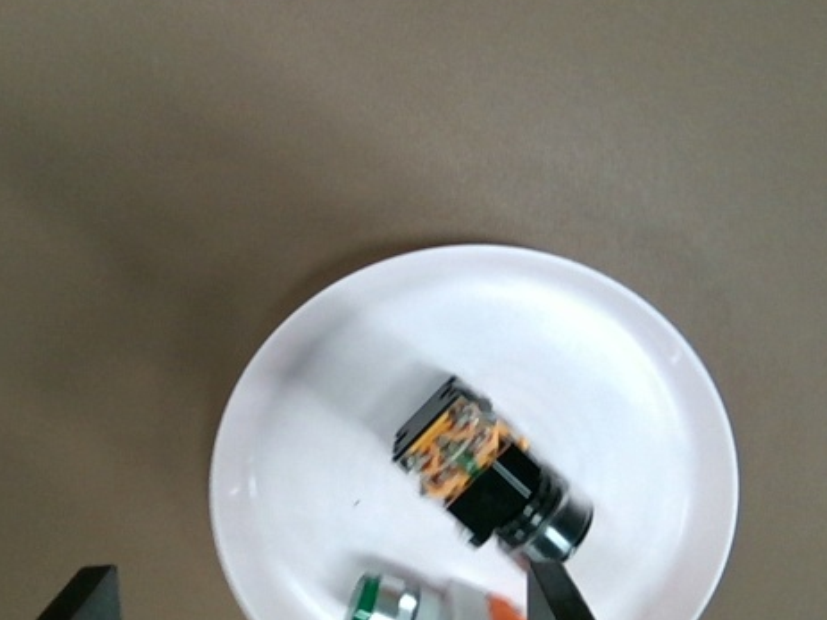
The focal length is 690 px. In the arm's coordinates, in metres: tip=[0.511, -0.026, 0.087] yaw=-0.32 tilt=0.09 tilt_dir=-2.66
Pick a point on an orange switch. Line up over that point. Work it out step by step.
Orange switch: at (483, 469)
Where the gripper would land: (352, 442)
Error right in the image ~ 0.044 m
Error up in the image ~ 0.001 m
Image right, in the arm's axes = (cos(yaw), sin(yaw)) = (cos(-0.32), sin(-0.32)) = (0.949, -0.315)
Image up, in the arm's axes = (-sin(yaw), cos(yaw)) = (0.315, 0.949)
Move = error right * image right + error up * image up = 0.044 * (0.949, -0.315) + 0.001 * (0.315, 0.949) = (0.042, -0.013) m
New position = tip + move = (0.511, -0.026) + (0.042, -0.013) = (0.553, -0.039) m
Length of the move = sqrt(0.042**2 + (-0.013)**2) = 0.044 m
Lined up before the move (within 0.02 m)? 0.044 >= 0.02, so no
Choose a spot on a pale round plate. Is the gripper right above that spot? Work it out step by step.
Pale round plate: at (543, 336)
Where the gripper would land: (352, 442)
Error right in the image ~ 0.067 m
Error up in the image ~ 0.039 m
Image right, in the arm's axes = (cos(yaw), sin(yaw)) = (cos(-0.32), sin(-0.32)) = (0.949, -0.315)
Image up, in the arm's axes = (-sin(yaw), cos(yaw)) = (0.315, 0.949)
Move = error right * image right + error up * image up = 0.067 * (0.949, -0.315) + 0.039 * (0.315, 0.949) = (0.076, 0.016) m
New position = tip + move = (0.511, -0.026) + (0.076, 0.016) = (0.587, -0.010) m
Length of the move = sqrt(0.076**2 + 0.016**2) = 0.078 m
Lined up (within 0.02 m)? 0.078 >= 0.02, so no
